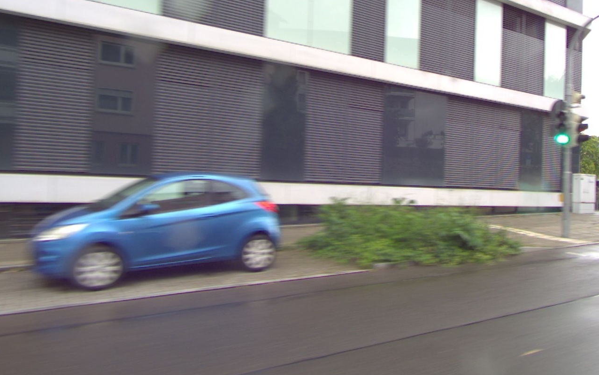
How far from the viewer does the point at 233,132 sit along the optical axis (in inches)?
465

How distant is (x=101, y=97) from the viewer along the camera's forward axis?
403 inches

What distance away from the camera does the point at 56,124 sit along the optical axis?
992cm

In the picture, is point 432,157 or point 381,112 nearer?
point 381,112

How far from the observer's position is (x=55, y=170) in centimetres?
999

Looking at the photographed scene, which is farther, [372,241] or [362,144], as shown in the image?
[362,144]

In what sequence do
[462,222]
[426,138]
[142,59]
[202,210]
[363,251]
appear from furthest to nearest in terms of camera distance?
[426,138]
[142,59]
[462,222]
[363,251]
[202,210]

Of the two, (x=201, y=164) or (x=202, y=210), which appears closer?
(x=202, y=210)

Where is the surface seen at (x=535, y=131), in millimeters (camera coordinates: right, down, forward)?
(9269, -2093, 17741)

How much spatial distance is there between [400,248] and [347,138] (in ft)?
18.9

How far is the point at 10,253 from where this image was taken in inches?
311

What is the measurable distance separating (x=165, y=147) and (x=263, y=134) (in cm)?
257

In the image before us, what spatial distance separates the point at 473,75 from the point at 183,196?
1222cm

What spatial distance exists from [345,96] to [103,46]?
6.51 meters

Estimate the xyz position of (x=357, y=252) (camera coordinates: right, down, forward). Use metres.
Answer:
(1.01, 1.09, 8.06)

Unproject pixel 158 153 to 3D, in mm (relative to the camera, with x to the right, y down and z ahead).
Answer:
(-3278, -771, 10927)

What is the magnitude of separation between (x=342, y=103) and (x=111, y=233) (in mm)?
8675

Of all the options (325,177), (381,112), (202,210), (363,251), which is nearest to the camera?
(202,210)

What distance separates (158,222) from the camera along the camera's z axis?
6478 mm

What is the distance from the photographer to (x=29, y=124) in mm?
9675

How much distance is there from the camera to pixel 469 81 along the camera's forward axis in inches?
612

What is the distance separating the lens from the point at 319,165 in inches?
517

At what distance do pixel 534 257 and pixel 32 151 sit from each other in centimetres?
1029
